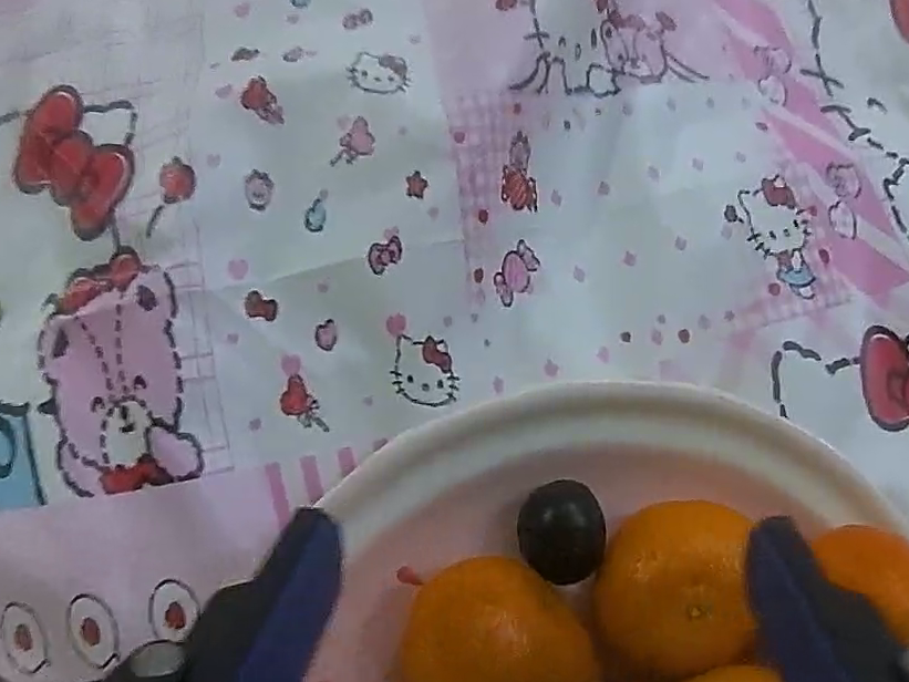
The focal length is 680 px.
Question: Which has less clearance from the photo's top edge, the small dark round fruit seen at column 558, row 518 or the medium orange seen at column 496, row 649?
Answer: the small dark round fruit

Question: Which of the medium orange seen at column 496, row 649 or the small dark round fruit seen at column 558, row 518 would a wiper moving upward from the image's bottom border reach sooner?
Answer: the medium orange

